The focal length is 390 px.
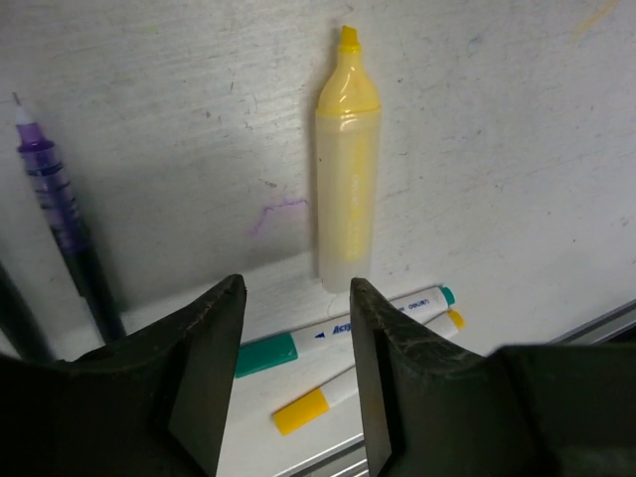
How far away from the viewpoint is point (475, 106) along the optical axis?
164 mm

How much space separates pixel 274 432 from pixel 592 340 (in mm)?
292

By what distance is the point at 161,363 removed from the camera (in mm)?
71

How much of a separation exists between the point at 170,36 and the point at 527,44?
139 mm

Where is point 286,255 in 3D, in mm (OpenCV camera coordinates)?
(-10, 6, 166)

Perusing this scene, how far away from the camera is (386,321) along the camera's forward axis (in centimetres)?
9.8

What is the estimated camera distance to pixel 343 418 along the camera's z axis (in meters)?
0.249

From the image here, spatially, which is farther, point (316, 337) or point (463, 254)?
point (463, 254)

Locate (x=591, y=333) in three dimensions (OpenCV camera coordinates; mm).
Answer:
(242, 78, 332)

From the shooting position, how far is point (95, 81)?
10.9cm

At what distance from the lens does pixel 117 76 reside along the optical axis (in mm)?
110

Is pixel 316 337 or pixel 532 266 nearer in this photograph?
pixel 316 337

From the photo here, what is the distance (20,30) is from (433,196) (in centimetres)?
15.8

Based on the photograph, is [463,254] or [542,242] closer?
[463,254]

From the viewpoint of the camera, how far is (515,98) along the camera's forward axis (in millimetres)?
170

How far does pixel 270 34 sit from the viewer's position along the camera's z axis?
0.120 meters

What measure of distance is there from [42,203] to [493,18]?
0.552 feet
